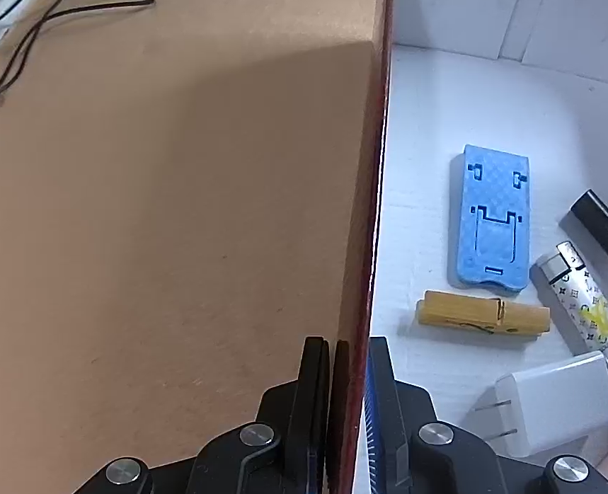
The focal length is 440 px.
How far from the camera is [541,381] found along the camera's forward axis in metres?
0.146

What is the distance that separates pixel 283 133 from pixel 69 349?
16.1cm

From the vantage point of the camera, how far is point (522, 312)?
170mm

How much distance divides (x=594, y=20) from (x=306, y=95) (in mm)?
197

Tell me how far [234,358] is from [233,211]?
0.241 ft

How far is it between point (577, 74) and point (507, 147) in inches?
4.20

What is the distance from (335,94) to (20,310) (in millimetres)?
219

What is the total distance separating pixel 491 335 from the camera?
179 millimetres

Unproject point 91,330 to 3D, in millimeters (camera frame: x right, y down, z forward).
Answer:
(-105, 41, 193)

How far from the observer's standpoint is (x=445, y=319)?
175 millimetres

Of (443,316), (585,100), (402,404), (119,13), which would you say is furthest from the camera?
(119,13)

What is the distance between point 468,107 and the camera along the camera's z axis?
0.236m

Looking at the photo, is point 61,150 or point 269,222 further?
point 61,150

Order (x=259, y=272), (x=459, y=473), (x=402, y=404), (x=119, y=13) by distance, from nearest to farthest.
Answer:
(x=459, y=473) → (x=402, y=404) → (x=259, y=272) → (x=119, y=13)

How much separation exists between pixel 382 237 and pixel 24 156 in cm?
23.7

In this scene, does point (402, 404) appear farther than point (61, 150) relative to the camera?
No

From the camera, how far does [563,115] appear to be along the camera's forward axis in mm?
233

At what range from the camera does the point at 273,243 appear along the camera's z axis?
0.679 feet

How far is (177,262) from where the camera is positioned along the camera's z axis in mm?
206

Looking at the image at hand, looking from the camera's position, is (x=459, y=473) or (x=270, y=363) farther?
(x=270, y=363)

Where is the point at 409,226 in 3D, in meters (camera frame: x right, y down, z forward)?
(0.050, -0.010, 0.204)

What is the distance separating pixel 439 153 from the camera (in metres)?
0.222

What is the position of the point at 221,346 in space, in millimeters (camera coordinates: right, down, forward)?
(-37, 44, 187)
